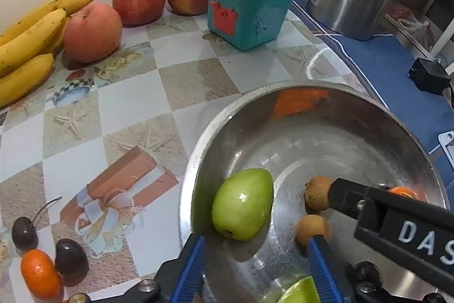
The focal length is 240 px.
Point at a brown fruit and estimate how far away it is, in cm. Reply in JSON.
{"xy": [310, 225], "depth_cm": 16.6}
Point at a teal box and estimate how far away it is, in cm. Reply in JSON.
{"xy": [246, 20], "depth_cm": 21.8}
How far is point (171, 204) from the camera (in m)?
0.175
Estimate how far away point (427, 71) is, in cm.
27.9
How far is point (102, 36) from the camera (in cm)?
19.3
